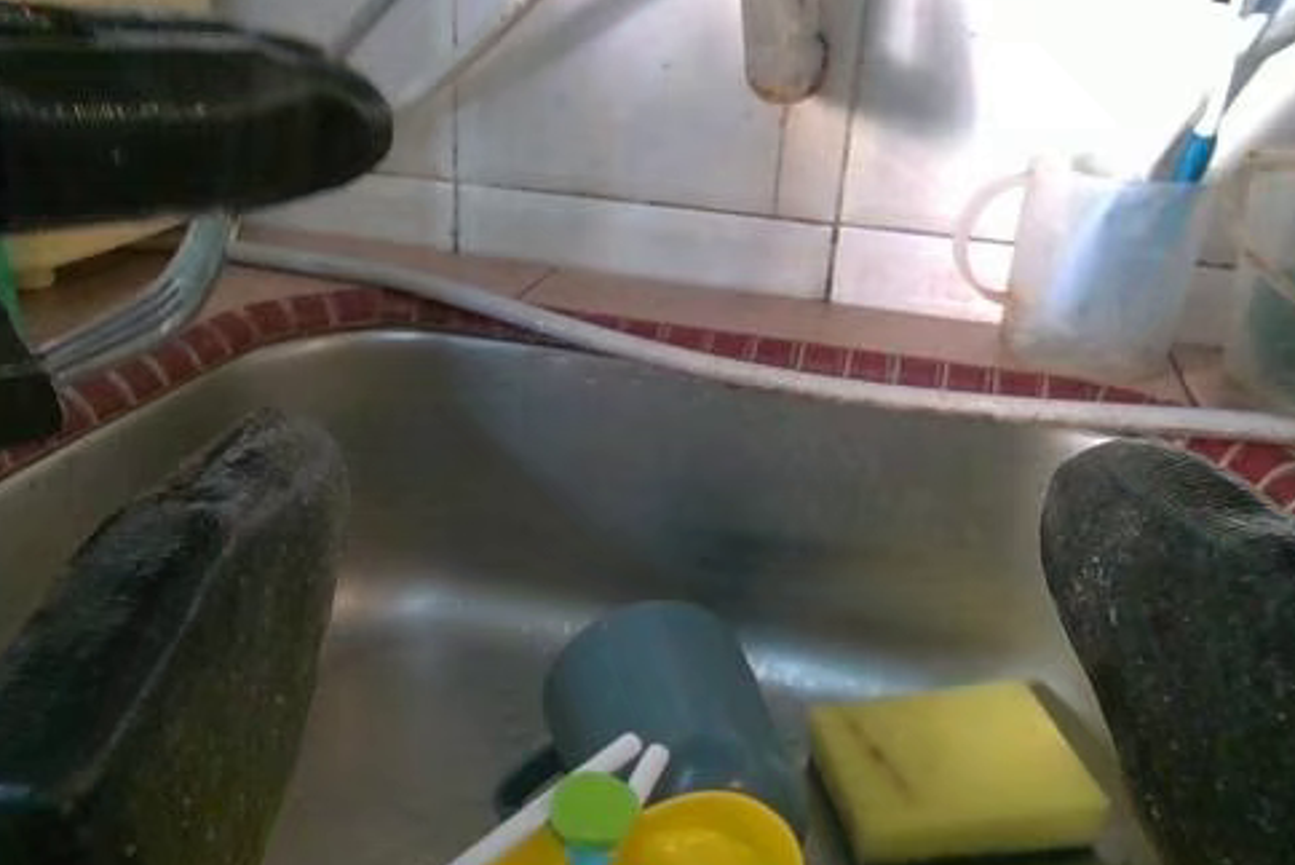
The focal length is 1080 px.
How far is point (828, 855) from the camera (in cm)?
39.8
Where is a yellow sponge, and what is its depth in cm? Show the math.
Position in the image: (967, 769)
Opposite edges: (828, 791), (1075, 760)
Size in the image = √((1075 - 828)² + (791 - 760)²) = 249 px
True size ≈ 9.4 cm
Depth = focal length · true size / size in the image = 1080 · 9.4 / 249 = 40.8 cm
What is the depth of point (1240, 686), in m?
0.074
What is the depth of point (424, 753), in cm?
43.4
